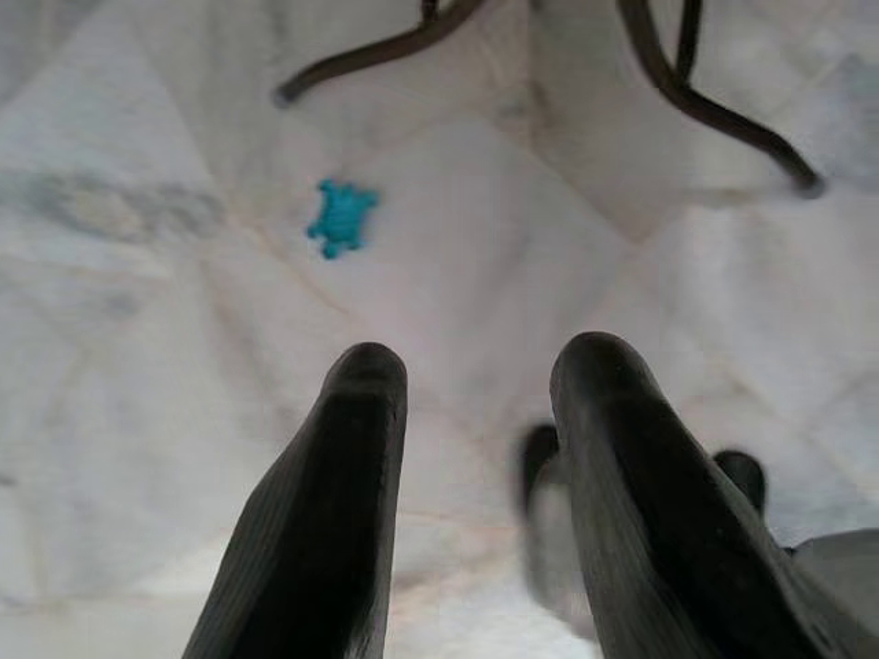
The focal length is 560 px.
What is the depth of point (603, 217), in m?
0.627
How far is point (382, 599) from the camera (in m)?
0.062
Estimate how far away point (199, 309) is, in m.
0.656
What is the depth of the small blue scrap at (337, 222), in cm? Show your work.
Real span ≈ 8.8 cm
Opposite edges: (326, 257), (351, 184)
Span in pixels = √((351 − 326)² + (257 − 184)²) = 77 px
Depth = focal length × real span / span in pixels = 560 × 8.8 / 77 = 64.0 cm
